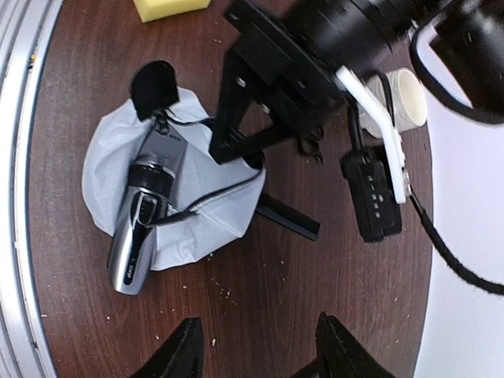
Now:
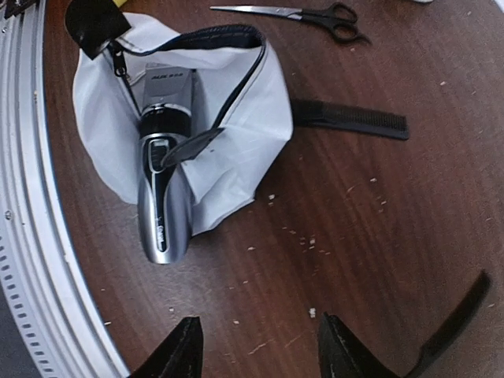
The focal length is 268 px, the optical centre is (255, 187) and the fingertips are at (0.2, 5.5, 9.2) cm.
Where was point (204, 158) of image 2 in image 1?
[175, 225]
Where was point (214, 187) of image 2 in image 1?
[173, 244]
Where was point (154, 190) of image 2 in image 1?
[134, 235]
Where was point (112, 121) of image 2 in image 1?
[121, 166]
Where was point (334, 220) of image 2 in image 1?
[247, 282]
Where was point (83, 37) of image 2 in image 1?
[143, 100]
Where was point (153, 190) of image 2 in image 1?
[133, 235]
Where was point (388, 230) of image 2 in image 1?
[280, 298]
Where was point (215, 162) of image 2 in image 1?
[181, 230]
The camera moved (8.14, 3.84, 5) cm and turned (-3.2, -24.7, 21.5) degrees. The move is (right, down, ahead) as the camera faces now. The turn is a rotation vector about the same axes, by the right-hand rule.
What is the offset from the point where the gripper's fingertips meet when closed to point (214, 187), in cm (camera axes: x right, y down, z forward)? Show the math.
Same point in image 1: (173, 244)
Lens distortion: small
Without the rotation = (173, 244) rotated by (3.2, 24.7, -21.5) degrees = (312, 232)
Shift in x = 312 - 214 = 98 px
Pixels from centre = 312 - 255 = 57 px
Depth = (focal length * move right - pixels from centre * move ahead) / shift = (268 * 8.14 - 57 * 5) / 98 = (2181.52 - 285) / 98 = 1896.52 / 98 = 19.4 cm
Right of the camera = (x - centre x) * depth / focal length = (214 - 255) * 19.4 / 268 = -3.0 cm
Down from the camera = (y - centre y) * depth / focal length = (187 - 187) * 19.4 / 268 = 0.0 cm
From the fingertips = (right, down, depth) - fingertips = (-3.0, 0.0, 19.4) - (0.2, 5.5, 9.2) = (-3.2, -5.5, 10.2) cm
Would the fingertips close on that exact spot? no
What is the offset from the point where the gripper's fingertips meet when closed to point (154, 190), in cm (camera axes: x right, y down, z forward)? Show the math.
Same point in image 1: (134, 235)
Lens distortion: noticeable, but triangulation still works here
Without the rotation = (134, 235) rotated by (3.2, 24.7, -21.5) degrees = (275, 234)
Shift in x = 275 - 154 = 121 px
Pixels from centre = 275 - 255 = 20 px
Depth = (focal length * move right - pixels from centre * move ahead) / shift = (268 * 8.14 - 20 * 5) / 121 = (2181.52 - 100) / 121 = 2081.52 / 121 = 17.2 cm
Right of the camera ≈ -6.8 cm
Down from the camera ≈ 0.3 cm
From the fingertips = (right, down, depth) - fingertips = (-6.8, 0.3, 17.2) - (0.2, 5.5, 9.2) = (-7.0, -5.2, 8.0) cm
Would the fingertips close on that exact spot? no
